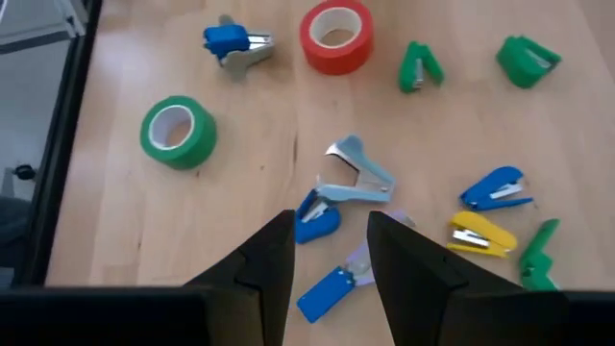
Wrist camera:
**How broad is the green tape roll at pixel 178,111?**
6.5 cm

